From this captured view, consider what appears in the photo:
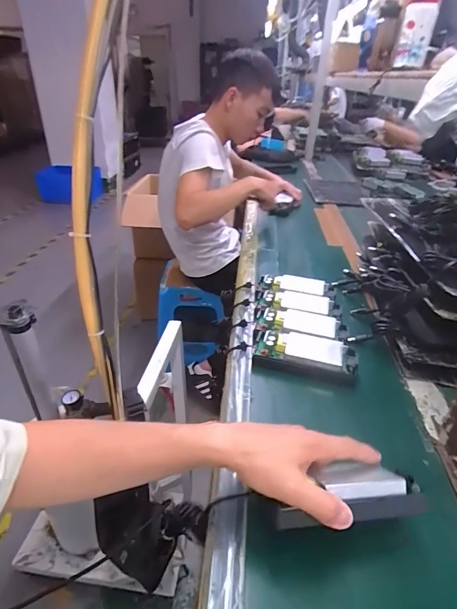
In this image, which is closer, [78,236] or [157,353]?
[78,236]

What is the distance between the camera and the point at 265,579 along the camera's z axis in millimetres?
384

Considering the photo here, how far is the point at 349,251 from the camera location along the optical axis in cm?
160.8

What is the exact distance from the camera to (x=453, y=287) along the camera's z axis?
0.59m

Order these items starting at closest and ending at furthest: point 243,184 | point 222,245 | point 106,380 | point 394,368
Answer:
1. point 106,380
2. point 394,368
3. point 243,184
4. point 222,245

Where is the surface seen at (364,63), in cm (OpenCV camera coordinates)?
(60.9, -108.0, 167.0)

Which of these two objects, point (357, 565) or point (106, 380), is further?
point (106, 380)

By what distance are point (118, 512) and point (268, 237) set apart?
89.8 centimetres

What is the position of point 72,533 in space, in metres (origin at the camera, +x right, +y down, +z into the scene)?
(-0.440, 0.645, 1.049)

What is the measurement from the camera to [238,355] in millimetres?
644

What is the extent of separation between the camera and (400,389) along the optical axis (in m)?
0.60

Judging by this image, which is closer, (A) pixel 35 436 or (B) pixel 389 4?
(A) pixel 35 436

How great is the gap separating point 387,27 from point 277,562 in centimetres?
152.5

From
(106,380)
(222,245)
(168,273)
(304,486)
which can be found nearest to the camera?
(304,486)

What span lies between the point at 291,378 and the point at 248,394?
0.10 m

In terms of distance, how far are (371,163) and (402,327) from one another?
177.3cm

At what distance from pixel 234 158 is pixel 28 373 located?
4.147 feet

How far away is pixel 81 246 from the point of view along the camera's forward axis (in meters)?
0.52

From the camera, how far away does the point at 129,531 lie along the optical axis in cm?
69.4

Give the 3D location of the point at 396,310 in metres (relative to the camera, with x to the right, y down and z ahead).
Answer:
(0.291, 0.010, 0.647)

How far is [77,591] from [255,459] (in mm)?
996

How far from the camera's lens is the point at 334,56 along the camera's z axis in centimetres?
185.6

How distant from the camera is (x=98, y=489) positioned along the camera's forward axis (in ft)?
1.31
